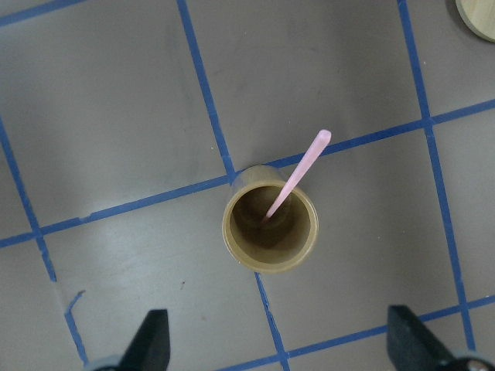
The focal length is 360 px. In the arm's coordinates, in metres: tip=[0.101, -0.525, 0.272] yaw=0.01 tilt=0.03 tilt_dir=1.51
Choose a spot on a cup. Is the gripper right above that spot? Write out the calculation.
Cup: pixel (275, 245)
Going straight down, the gripper lands at: (259, 217)
Error right in the image ≈ 0.015 m
Error up in the image ≈ -0.019 m
Image right, in the arm's axes = (cos(yaw), sin(yaw)) = (cos(0.01), sin(0.01)) = (1.000, 0.010)
Image up, in the arm's axes = (-sin(yaw), cos(yaw)) = (-0.010, 1.000)
Move = error right × image right + error up × image up = 0.015 × (1.000, 0.010) + (-0.019) × (-0.010, 1.000) = (0.015, -0.019) m
New position = tip + move = (0.101, -0.525) + (0.015, -0.019) = (0.116, -0.544) m
Distance to move = √(0.015² + (-0.019)²) = 0.024 m
Lined up (within 0.02 m)? 0.024 ≥ 0.02, so no
